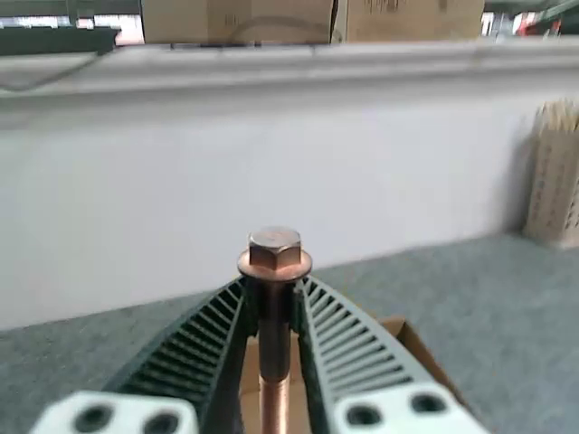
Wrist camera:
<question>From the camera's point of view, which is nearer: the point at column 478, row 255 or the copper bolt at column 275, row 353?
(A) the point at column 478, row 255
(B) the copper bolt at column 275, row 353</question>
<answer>(B) the copper bolt at column 275, row 353</answer>
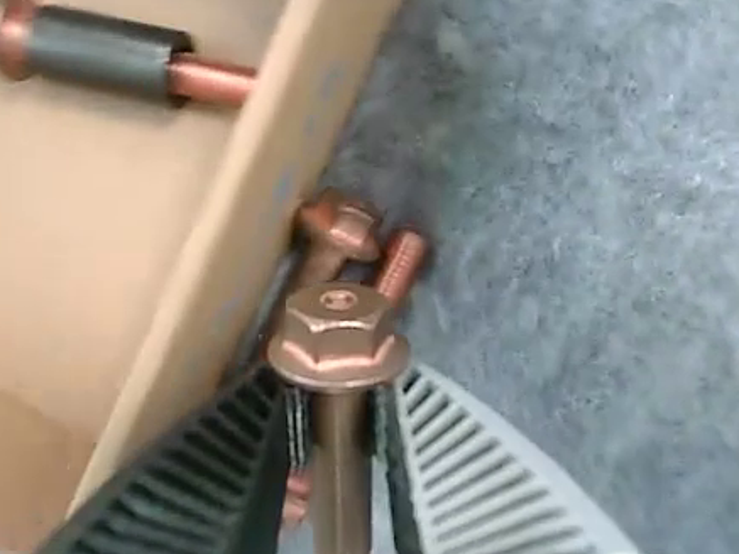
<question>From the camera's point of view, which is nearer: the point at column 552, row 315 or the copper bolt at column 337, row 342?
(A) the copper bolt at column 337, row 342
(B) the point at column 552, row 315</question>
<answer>(A) the copper bolt at column 337, row 342</answer>
